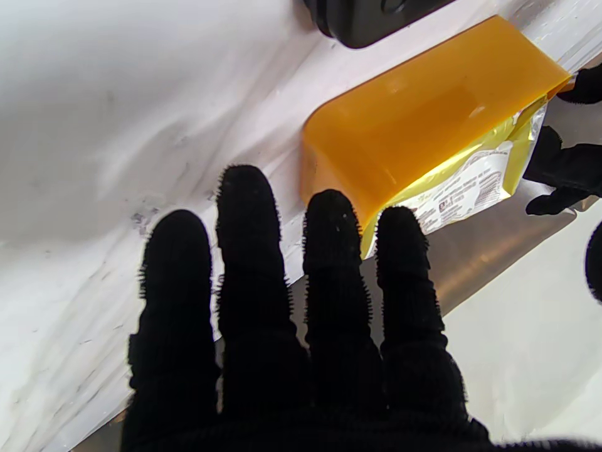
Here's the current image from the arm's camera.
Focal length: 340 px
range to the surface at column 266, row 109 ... 14.9cm
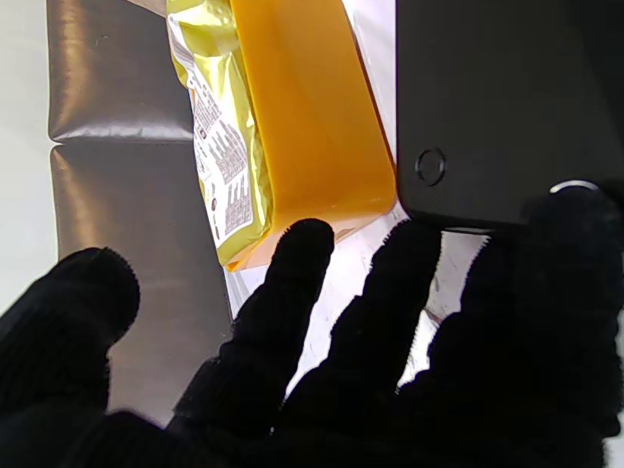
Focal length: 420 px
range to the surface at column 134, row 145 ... 53.1cm
